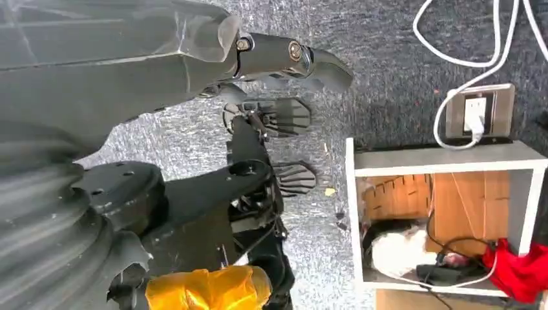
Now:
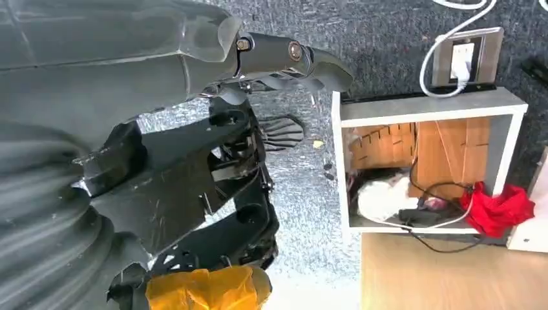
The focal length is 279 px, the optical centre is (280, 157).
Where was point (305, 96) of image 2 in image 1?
[318, 144]
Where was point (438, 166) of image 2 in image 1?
[456, 219]
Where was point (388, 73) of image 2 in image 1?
[401, 124]
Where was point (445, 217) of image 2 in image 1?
[467, 275]
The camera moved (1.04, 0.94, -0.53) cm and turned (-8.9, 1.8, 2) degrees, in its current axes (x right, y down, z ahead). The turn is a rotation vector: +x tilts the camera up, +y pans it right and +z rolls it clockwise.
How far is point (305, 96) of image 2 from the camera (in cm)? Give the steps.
Match in image 1: (318, 144)
Lens distortion: small
Without the rotation = (318, 144) rotated by (8.9, -1.8, -2) degrees = (309, 99)
Parallax in x = 309 − 305 = 4 px, too small to triangulate
Depth by eye ≈ 89.9 cm
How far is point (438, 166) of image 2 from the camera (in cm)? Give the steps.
Match in image 1: (456, 219)
Lens distortion: small
Without the rotation = (456, 219) rotated by (8.9, -1.8, -2) degrees = (442, 168)
Parallax in x = 442 − 438 = 4 px, too small to triangulate
Depth by eye ≈ 84.4 cm
